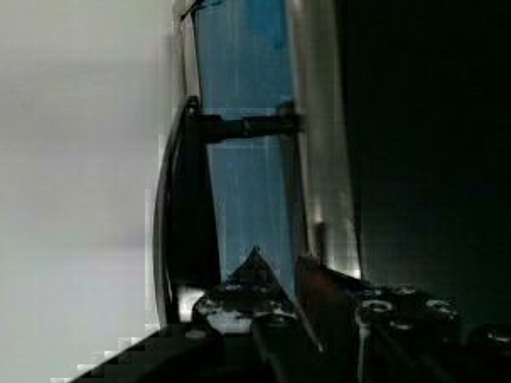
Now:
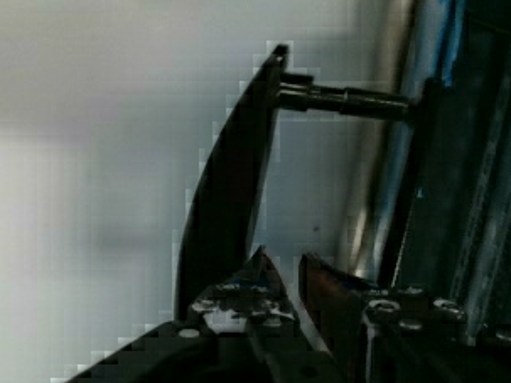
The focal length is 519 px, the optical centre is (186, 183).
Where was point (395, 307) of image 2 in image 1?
on the gripper
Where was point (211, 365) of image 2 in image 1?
on the gripper
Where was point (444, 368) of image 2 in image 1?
on the gripper
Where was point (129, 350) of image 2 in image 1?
on the gripper
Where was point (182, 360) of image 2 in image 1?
on the gripper
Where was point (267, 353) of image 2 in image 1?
on the gripper
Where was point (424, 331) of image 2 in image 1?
on the gripper
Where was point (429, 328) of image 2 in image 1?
on the gripper
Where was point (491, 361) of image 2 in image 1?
on the gripper
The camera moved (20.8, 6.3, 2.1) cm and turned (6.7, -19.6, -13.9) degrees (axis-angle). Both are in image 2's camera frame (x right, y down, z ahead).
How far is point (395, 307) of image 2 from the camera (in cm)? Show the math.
Same point in image 1: it moves with the camera, so can't triangulate
Depth ≈ 12.7 cm
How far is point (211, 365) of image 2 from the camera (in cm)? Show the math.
Same point in image 1: it moves with the camera, so can't triangulate
Depth ≈ 10.6 cm
